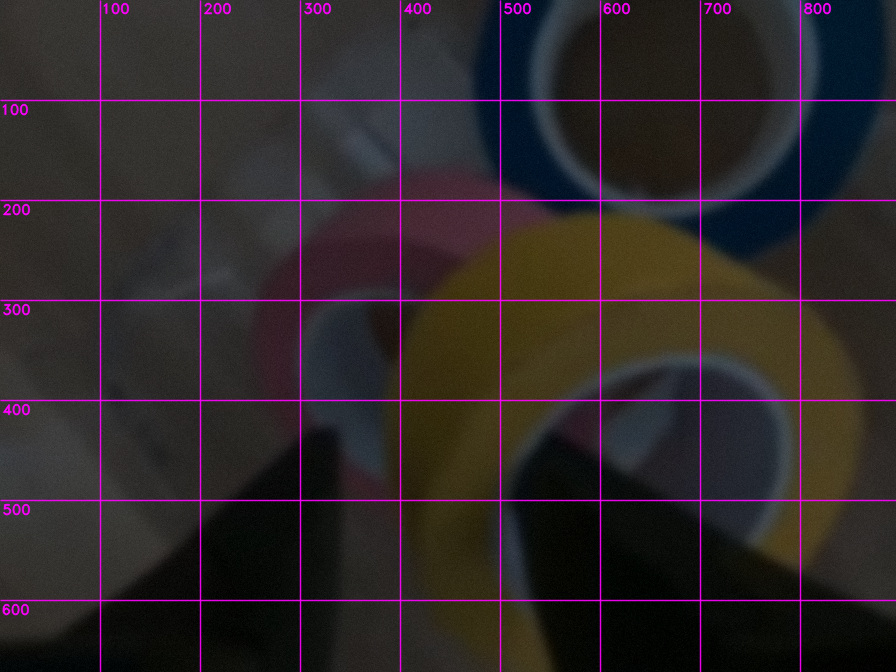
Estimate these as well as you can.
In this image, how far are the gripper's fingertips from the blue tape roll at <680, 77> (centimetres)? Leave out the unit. 8.8
